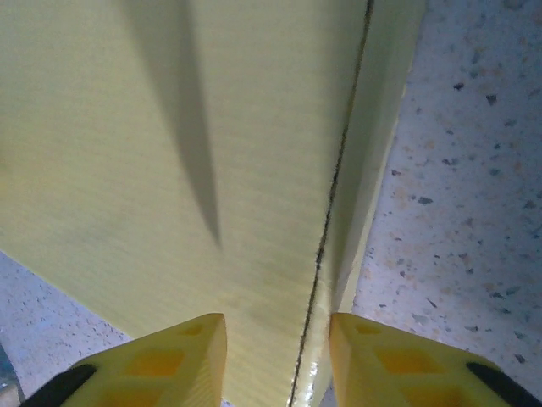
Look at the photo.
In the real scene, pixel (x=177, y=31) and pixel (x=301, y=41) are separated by 3.9cm, point to point.
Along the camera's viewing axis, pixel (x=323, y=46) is 7.9cm out.
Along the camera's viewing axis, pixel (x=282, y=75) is 8.5cm out.
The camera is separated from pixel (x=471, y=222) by 9.3cm.
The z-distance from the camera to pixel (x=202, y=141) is 10.0cm.
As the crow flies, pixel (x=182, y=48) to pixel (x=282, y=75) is 3.3cm.
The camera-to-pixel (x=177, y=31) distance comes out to 9.5cm.
